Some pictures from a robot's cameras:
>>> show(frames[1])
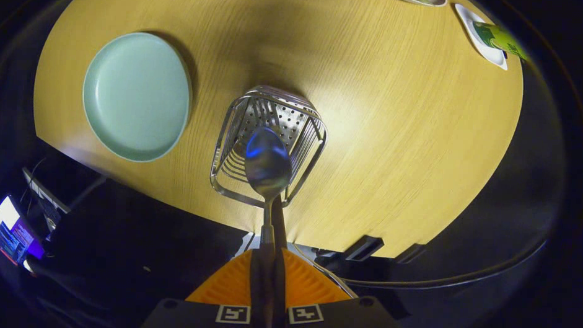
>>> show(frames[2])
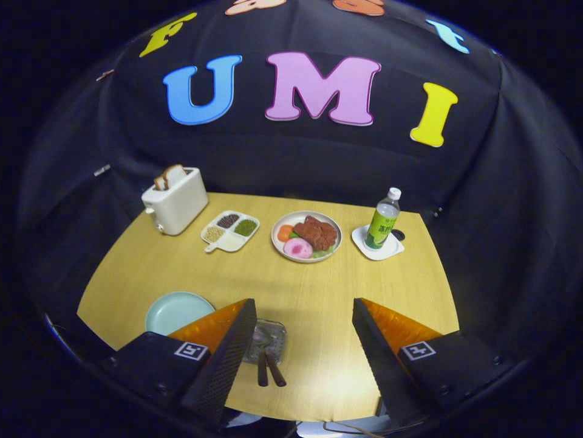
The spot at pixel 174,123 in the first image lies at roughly 9.0 inches from the camera.
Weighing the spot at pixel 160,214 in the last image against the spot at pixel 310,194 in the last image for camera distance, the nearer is the spot at pixel 160,214 in the last image.
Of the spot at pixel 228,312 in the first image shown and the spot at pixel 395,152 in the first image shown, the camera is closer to the spot at pixel 228,312 in the first image shown.
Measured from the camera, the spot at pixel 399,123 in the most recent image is 20.0 inches away.
